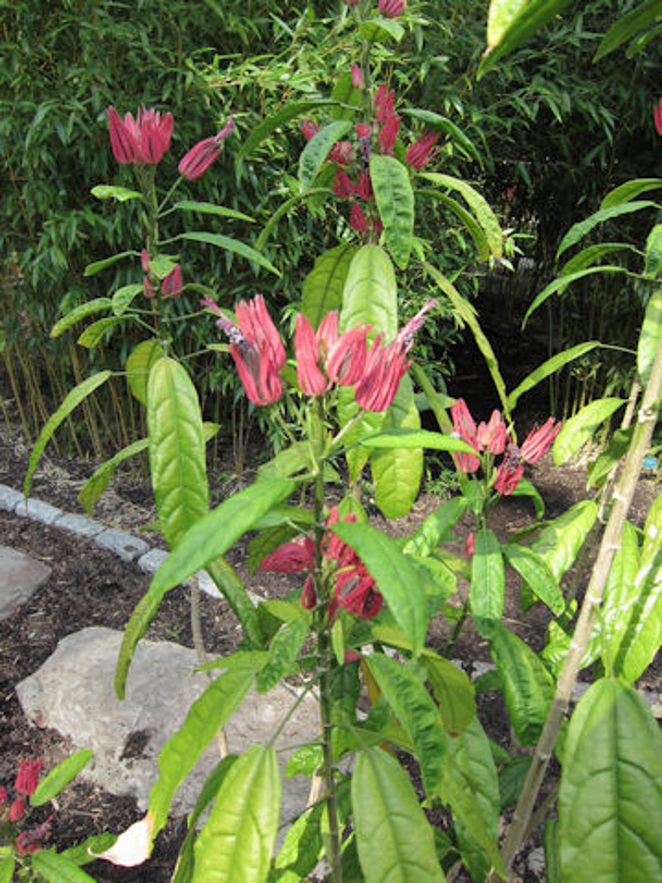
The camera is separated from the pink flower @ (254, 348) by 54.5 cm.
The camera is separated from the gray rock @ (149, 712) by 138.8 cm.
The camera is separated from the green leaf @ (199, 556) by 45.7 cm.
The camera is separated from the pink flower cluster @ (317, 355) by 52.9 cm.
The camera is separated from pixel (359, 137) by 74.5 cm.
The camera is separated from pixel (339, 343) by 52.8 cm.
